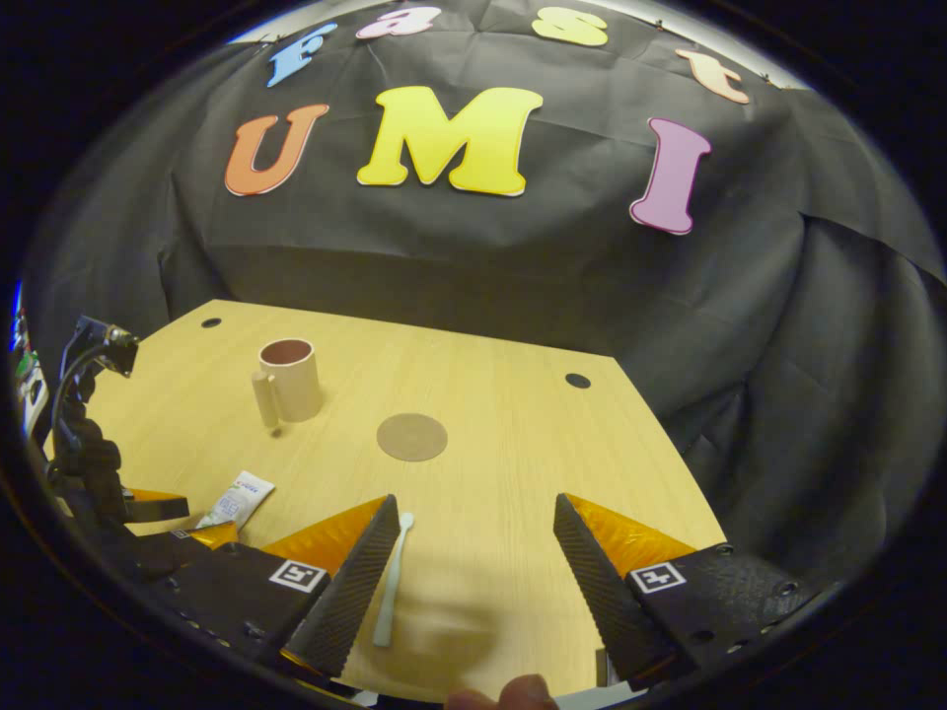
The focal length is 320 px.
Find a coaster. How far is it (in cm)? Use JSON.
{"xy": [411, 436], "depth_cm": 39.6}
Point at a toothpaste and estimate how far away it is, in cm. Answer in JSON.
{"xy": [237, 499], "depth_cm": 23.2}
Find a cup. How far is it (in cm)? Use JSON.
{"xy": [288, 379], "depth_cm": 33.4}
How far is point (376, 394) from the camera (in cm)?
45.9
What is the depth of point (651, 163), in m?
0.44
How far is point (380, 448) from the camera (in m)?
0.37
